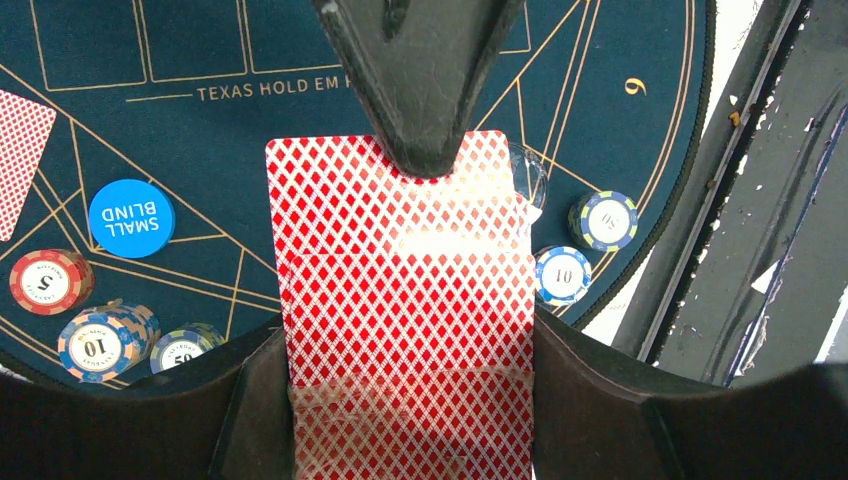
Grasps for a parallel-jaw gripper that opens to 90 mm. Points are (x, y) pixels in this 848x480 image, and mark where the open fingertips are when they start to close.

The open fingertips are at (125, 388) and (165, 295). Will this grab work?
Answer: Yes

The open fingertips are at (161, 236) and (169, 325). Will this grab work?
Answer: No

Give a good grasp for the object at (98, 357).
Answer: [[134, 285], [150, 372]]

